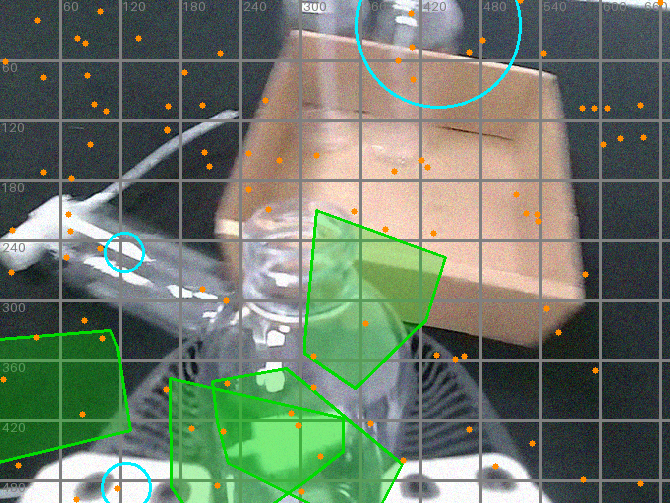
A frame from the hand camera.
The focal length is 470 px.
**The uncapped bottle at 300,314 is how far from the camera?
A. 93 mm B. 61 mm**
A. 93 mm

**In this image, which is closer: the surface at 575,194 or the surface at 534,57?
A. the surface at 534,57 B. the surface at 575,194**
B. the surface at 575,194

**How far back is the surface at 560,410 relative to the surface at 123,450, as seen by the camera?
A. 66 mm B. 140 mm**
B. 140 mm

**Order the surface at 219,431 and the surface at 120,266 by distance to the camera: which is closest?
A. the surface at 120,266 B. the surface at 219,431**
B. the surface at 219,431

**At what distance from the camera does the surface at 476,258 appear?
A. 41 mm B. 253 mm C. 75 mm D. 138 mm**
B. 253 mm

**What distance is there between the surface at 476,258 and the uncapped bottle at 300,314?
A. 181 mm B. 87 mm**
A. 181 mm

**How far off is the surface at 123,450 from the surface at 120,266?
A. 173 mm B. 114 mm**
A. 173 mm

